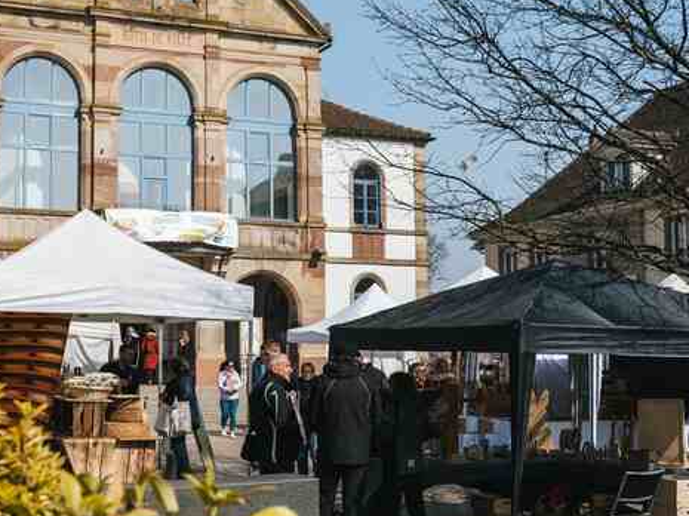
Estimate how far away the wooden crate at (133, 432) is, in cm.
816.4
